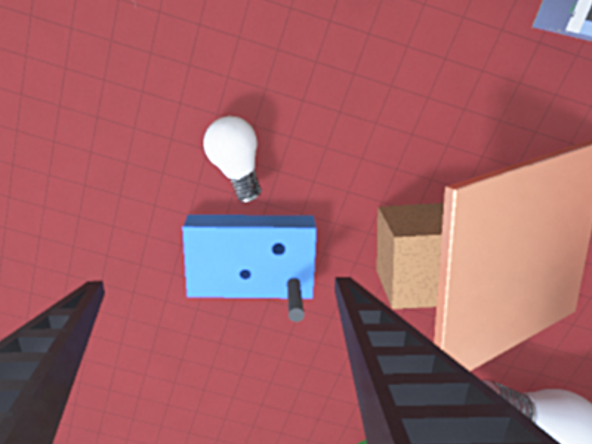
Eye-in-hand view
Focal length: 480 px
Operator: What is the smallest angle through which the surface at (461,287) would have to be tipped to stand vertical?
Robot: 60 degrees
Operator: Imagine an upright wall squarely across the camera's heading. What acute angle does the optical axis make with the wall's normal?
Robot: 65 degrees
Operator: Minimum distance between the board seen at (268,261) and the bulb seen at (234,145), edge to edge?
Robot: 1.4cm
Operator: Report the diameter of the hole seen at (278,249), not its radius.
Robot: 0.8cm
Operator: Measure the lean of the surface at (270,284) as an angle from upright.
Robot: 90 degrees
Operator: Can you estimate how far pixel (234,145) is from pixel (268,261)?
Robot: 7.0cm
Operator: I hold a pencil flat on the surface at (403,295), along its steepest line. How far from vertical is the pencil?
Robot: 90 degrees
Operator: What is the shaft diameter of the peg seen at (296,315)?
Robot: 0.8cm
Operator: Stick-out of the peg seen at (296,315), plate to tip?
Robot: 2.9cm
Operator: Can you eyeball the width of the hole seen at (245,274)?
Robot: 0.7cm
